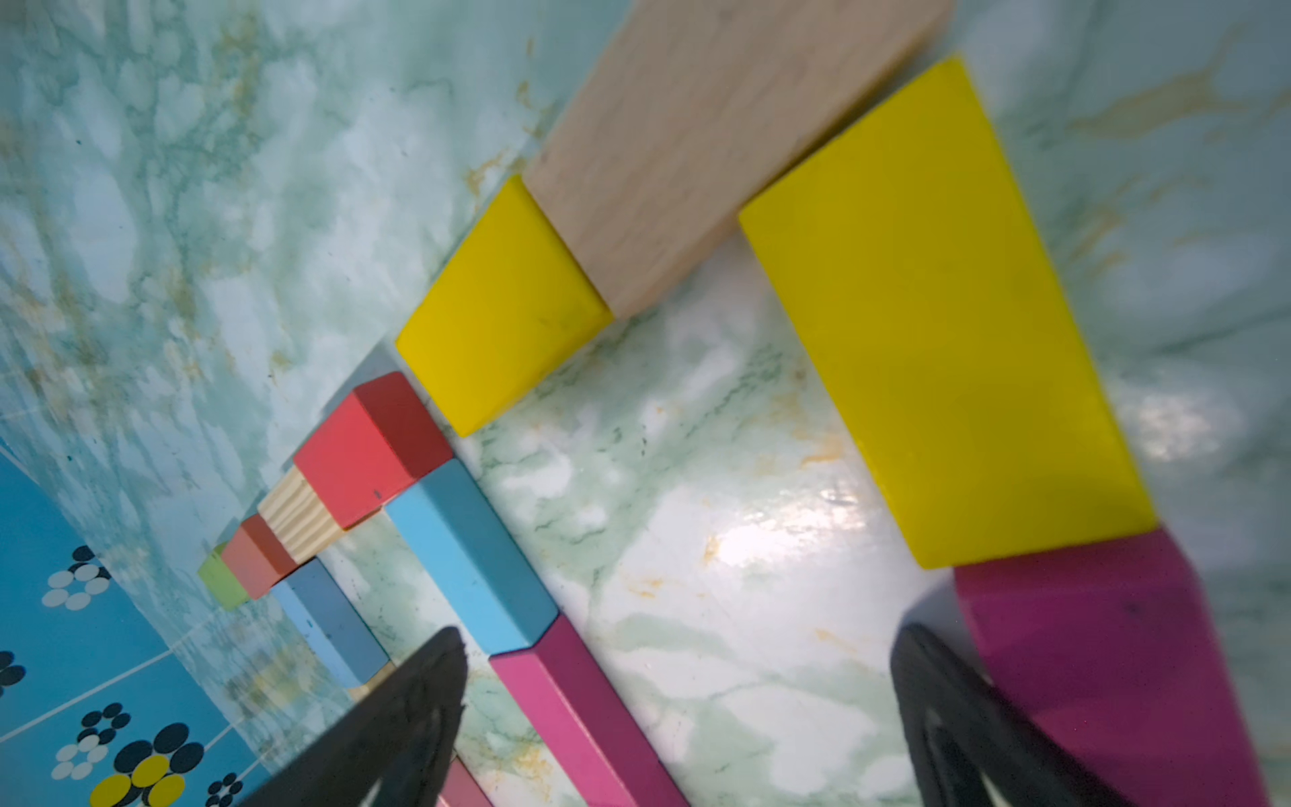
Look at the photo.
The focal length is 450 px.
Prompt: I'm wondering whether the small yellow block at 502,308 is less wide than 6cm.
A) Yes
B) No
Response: A

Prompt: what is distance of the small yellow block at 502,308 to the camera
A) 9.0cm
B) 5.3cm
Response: A

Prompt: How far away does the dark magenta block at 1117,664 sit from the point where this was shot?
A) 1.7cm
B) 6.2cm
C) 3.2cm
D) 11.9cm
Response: B

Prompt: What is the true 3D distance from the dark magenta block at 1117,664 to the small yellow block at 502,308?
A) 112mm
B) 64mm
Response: A

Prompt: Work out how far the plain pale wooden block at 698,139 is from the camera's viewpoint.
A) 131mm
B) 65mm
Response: B

